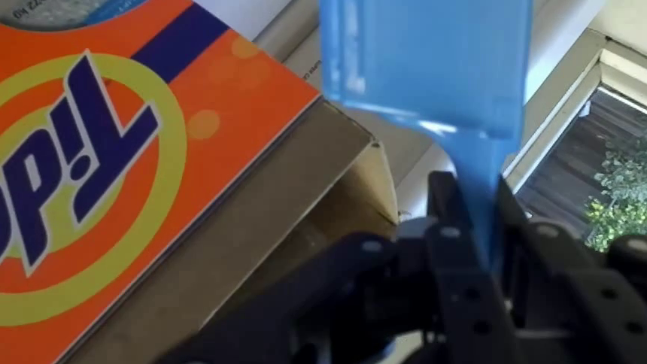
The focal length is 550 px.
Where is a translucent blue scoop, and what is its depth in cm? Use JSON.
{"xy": [427, 2], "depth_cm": 14.0}
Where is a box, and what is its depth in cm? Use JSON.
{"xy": [82, 174], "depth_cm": 25.2}
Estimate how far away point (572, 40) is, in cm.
60.0
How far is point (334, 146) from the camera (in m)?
0.23
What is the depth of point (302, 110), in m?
0.25
